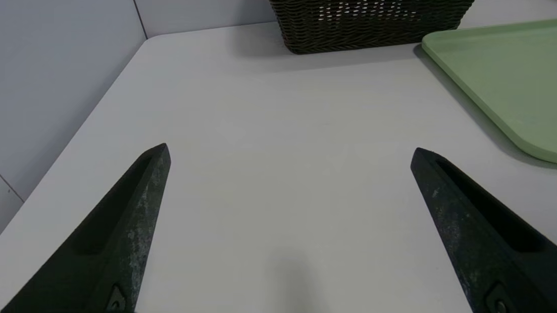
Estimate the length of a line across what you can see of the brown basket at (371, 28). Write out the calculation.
Physical size ~ 24.3 cm
Opposite edges: (276, 18), (461, 18)
Size in the image = 461 - 276 = 185 px
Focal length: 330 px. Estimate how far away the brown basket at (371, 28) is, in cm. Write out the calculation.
Distance from the camera = focal length * physical size / size in the image = 330 * 24.3 / 185 = 43.3 cm
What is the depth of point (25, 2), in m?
0.324
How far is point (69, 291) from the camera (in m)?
0.064
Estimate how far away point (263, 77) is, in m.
0.421
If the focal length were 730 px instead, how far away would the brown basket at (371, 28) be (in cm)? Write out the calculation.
Distance from the camera = focal length * physical size / size in the image = 730 * 24.3 / 185 = 95.9 cm
